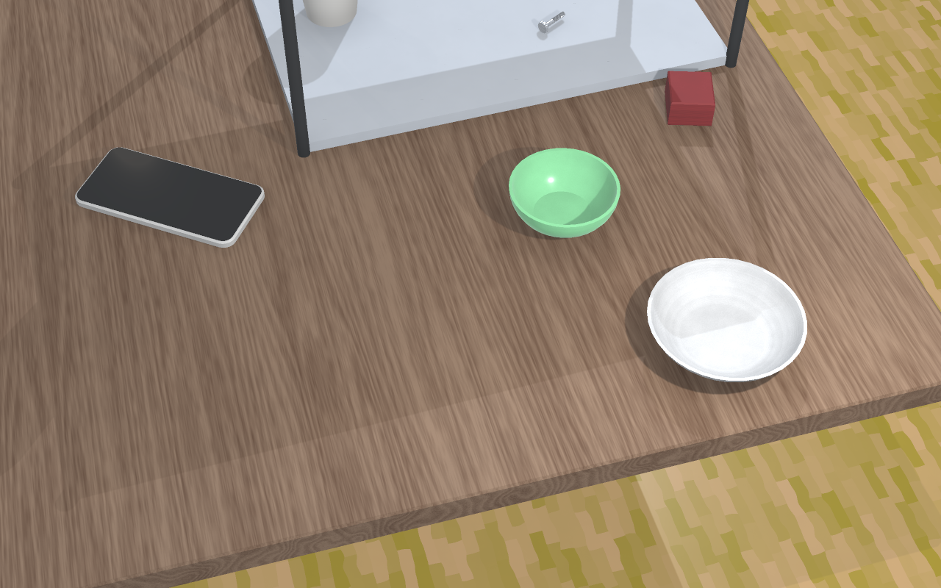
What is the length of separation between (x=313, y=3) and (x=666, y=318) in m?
0.50

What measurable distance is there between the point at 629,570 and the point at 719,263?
634 millimetres

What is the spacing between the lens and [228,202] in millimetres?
1207

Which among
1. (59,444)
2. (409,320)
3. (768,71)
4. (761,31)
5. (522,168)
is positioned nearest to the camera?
(59,444)

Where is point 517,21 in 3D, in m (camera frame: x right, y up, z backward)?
(0.048, 0.277, -1.371)

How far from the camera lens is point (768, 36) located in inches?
91.56

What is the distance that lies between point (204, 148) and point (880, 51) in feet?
4.70

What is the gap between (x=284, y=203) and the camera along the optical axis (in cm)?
121.8

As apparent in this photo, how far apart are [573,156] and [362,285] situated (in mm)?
228

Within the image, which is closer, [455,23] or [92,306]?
[92,306]

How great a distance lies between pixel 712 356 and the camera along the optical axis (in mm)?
1104

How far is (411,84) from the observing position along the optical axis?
4.290ft

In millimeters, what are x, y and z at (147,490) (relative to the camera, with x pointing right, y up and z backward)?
(-245, -149, -1022)

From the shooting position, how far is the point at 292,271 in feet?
3.82

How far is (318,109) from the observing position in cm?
128.3

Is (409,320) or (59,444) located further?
(409,320)

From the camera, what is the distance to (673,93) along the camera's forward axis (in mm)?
1275
